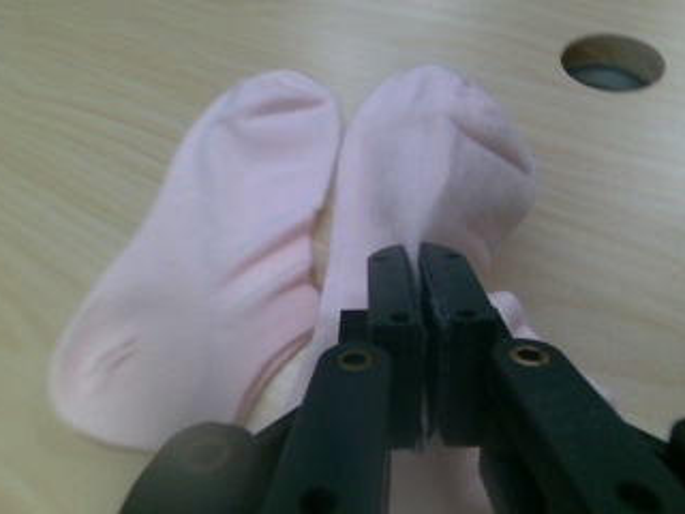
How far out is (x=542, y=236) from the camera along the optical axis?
0.180 meters

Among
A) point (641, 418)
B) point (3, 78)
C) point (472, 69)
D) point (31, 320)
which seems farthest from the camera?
point (3, 78)

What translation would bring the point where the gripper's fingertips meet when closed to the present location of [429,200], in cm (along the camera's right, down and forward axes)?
(0.6, -2.1, 0.5)

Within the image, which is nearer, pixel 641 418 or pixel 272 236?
pixel 641 418

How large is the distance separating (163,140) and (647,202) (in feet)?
0.748

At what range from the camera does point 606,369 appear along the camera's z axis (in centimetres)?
14.7

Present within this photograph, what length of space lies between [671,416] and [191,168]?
0.713 feet

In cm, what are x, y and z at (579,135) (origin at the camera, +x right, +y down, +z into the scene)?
(11.0, -5.6, 20.9)

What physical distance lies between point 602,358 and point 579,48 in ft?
0.613

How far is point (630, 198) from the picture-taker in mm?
185

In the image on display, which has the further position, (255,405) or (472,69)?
(472,69)

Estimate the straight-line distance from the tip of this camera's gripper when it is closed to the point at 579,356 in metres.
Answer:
0.079

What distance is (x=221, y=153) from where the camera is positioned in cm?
23.2

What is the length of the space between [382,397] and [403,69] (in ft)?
0.746

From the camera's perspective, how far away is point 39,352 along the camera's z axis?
7.18 inches

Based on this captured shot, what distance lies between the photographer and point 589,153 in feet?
0.662

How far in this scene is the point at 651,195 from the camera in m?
0.184

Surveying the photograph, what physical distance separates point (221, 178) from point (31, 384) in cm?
11.1

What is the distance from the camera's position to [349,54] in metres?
0.266

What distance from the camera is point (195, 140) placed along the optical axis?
24.0 cm

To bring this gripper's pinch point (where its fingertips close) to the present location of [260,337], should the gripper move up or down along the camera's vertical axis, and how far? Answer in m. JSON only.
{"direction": "down", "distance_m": 0.023}

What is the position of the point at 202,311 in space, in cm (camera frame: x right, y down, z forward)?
(-5.3, 2.1, 18.2)

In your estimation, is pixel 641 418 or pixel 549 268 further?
pixel 549 268

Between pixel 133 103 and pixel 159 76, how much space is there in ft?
0.084

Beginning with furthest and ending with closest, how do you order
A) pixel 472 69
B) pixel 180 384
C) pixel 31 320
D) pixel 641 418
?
pixel 472 69
pixel 31 320
pixel 180 384
pixel 641 418

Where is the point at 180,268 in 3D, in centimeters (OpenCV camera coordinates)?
(-6.6, 0.5, 19.5)

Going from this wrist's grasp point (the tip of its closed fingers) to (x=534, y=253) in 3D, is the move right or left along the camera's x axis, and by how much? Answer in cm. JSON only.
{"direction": "right", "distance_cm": 5.8}
